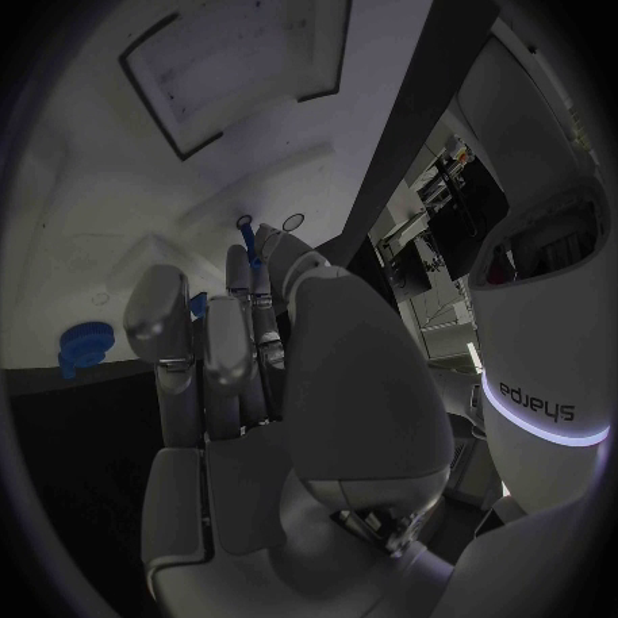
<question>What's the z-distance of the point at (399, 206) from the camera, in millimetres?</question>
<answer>Roughly 1207 millimetres from the viewpoint.</answer>
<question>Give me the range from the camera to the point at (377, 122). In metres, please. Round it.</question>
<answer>0.11 metres.</answer>
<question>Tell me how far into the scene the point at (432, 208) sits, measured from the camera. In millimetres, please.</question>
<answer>Estimated at 2241 millimetres.</answer>
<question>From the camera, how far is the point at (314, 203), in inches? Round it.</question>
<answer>Approximately 6 inches.</answer>
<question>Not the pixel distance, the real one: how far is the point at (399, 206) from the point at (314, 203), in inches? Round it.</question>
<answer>About 54 inches apart.</answer>
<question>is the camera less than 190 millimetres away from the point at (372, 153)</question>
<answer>Yes.</answer>
